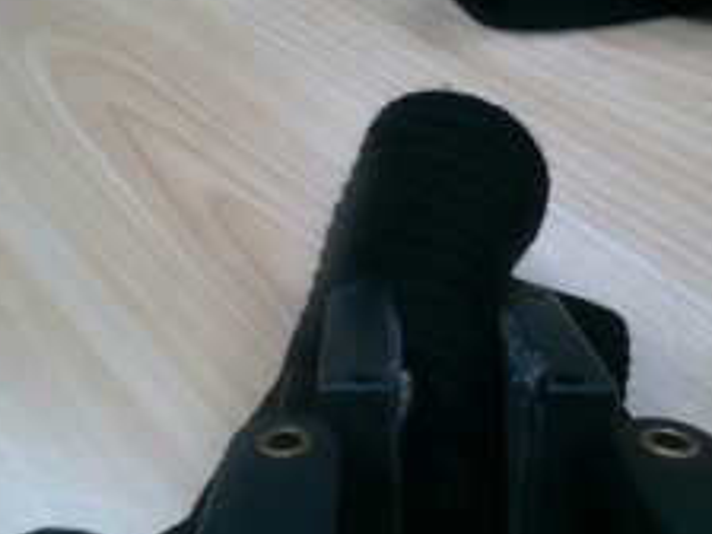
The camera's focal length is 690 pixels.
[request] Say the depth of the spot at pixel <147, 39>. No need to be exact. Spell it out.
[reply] Two hundred twenty-two millimetres
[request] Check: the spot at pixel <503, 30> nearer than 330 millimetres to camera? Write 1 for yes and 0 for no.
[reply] 1
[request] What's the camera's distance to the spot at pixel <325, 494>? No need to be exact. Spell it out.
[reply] Sixty millimetres
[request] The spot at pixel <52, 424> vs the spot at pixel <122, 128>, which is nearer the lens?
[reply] The spot at pixel <52, 424>
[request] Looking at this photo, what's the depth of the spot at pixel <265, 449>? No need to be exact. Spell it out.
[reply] Sixty-seven millimetres
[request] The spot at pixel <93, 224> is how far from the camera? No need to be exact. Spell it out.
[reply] One hundred eighty-one millimetres
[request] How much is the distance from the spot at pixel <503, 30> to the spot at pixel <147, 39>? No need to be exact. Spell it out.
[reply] One hundred ten millimetres
